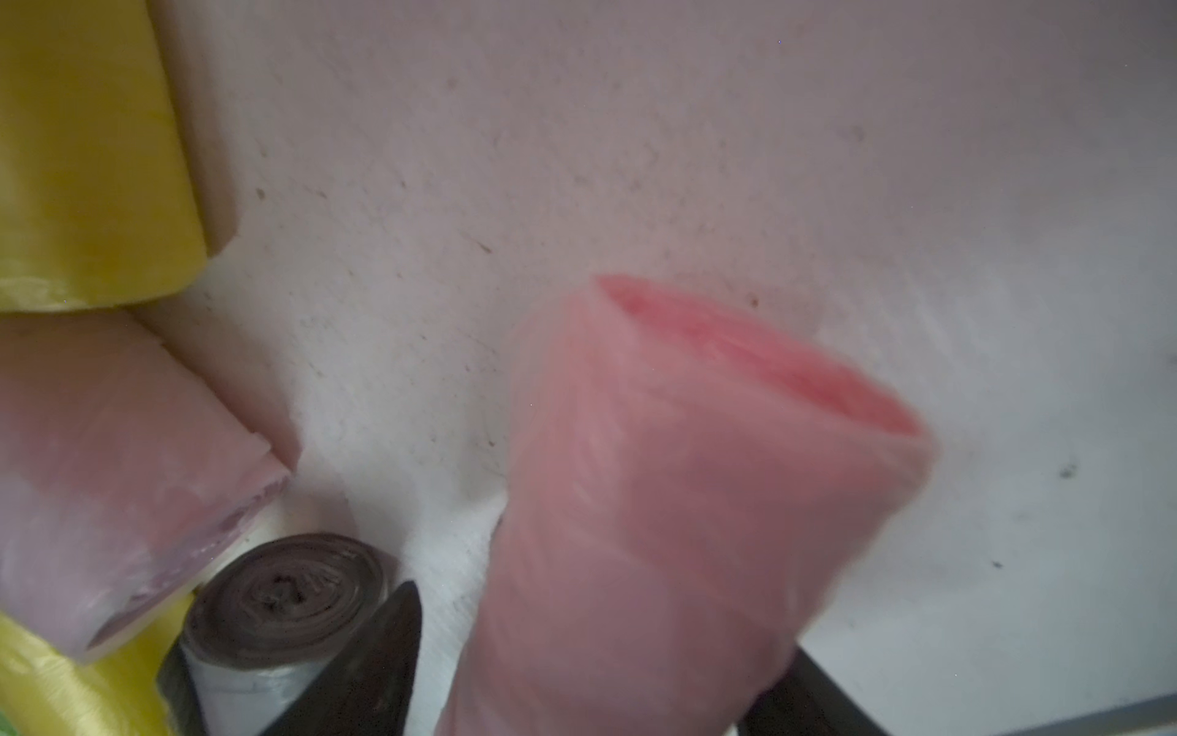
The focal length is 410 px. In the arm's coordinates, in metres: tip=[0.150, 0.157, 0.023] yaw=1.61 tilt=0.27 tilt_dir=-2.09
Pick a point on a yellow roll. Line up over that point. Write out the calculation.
Yellow roll: pixel (100, 221)
Spot straight below the gripper: (586, 548)
Offset right in the image ≈ -0.093 m
Offset up in the image ≈ 0.078 m
Image right, in the arm's axes = (cos(yaw), sin(yaw)) = (cos(1.61), sin(1.61)) = (-0.039, 0.999)
Image up, in the arm's axes = (-sin(yaw), cos(yaw)) = (-0.999, -0.039)
Move = offset right · image right + offset up · image up = -0.093 · (-0.039, 0.999) + 0.078 · (-0.999, -0.039) = (-0.074, -0.096) m
Goal = tip + move = (0.150, 0.157) + (-0.074, -0.096) = (0.076, 0.061) m
Distance to move = √((-0.074)² + (-0.096)²) = 0.121 m
Lined up before the move (within 0.02 m)? 0.121 ≥ 0.02, so no
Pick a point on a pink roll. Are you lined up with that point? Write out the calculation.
Pink roll: pixel (137, 479)
Spot straight below the gripper: (586, 548)
Offset right in the image ≈ -0.099 m
Offset up in the image ≈ 0.025 m
Image right, in the arm's axes = (cos(yaw), sin(yaw)) = (cos(1.61), sin(1.61)) = (-0.039, 0.999)
Image up, in the arm's axes = (-sin(yaw), cos(yaw)) = (-0.999, -0.039)
Move = offset right · image right + offset up · image up = -0.099 · (-0.039, 0.999) + 0.025 · (-0.999, -0.039) = (-0.021, -0.100) m
Goal = tip + move = (0.150, 0.157) + (-0.021, -0.100) = (0.129, 0.057) m
Distance to move = √((-0.021)² + (-0.100)²) = 0.102 m
Lined up (within 0.02 m)? 0.102 ≥ 0.02, so no
